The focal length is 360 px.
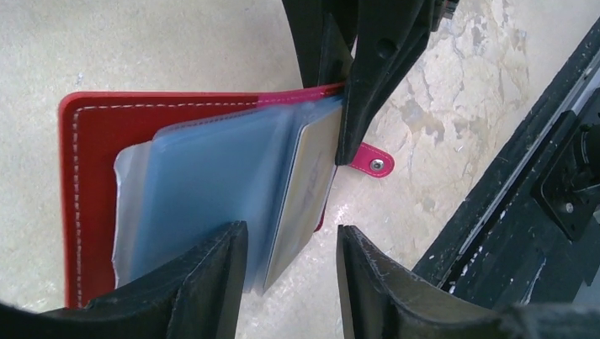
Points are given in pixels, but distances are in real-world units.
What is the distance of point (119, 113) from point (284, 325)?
0.180 metres

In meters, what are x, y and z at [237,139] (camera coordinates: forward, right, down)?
(0.117, -0.020, -0.010)

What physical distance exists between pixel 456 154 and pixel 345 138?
6.99 inches

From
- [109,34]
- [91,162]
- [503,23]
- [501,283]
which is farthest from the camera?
[503,23]

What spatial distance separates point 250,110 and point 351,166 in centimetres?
15.6

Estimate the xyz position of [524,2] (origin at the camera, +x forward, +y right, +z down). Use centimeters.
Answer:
(39.5, 25.0, -18.7)

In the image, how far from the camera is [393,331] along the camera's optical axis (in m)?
0.061

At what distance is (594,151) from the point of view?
348 mm

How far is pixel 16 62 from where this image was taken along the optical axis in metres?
0.196

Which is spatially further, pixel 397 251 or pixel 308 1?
pixel 397 251

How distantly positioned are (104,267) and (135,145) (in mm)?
41

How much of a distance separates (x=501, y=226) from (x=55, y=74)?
34.8 centimetres

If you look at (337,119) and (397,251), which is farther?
(397,251)

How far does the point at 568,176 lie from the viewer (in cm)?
34.8

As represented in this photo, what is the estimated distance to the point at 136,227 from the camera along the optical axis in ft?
0.340

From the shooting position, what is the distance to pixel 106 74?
212 millimetres

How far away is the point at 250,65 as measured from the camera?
0.817 feet

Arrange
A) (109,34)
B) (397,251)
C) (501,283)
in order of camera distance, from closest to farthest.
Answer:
(109,34)
(397,251)
(501,283)

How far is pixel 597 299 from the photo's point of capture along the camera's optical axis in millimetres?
344

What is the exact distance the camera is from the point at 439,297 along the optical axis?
7.5 cm

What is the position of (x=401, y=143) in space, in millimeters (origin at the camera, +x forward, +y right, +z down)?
(291, 82, -21)

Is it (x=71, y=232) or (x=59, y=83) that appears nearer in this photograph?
(x=71, y=232)

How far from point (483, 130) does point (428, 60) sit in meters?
0.084
